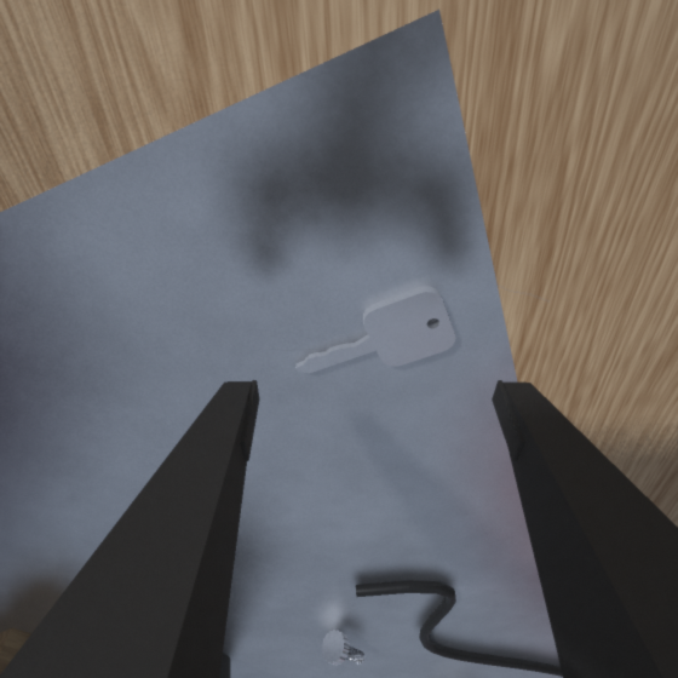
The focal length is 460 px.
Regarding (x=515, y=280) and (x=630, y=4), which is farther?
(x=515, y=280)

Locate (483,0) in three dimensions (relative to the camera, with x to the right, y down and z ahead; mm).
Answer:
(30, -69, 95)

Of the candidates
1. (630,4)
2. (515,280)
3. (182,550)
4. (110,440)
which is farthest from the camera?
(110,440)

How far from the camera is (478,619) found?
30.4cm

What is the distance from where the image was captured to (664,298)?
143 millimetres

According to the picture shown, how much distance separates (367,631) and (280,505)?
165 mm

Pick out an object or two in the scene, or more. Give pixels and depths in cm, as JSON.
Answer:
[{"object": "key", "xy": [395, 332], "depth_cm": 14.5}, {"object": "bolt", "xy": [339, 649], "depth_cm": 29.9}]

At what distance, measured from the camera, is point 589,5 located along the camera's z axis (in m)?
0.096

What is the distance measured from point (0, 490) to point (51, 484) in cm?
2.4

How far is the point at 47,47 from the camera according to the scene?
0.098 metres

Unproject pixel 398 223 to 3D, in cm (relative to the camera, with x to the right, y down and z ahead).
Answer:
(1.6, -3.1, 12.5)

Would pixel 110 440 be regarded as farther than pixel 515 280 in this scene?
Yes

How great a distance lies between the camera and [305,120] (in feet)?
0.356

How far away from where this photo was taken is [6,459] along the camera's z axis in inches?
7.37

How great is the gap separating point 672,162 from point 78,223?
0.154 meters

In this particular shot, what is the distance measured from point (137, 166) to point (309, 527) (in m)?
0.178

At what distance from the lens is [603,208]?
124 mm

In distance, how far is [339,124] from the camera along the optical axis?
4.29 inches
